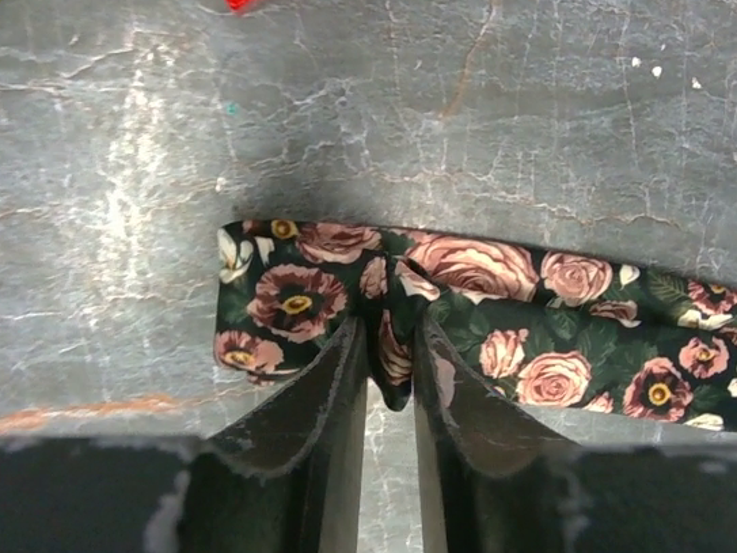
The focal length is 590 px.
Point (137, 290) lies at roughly 6.1 inches from the camera.
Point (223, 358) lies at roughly 6.0 inches from the camera.
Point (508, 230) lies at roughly 6.5 inches from the camera.
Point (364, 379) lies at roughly 5.2 inches from the camera.
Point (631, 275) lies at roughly 6.8 inches from the camera.
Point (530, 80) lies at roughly 6.0 inches from the camera.
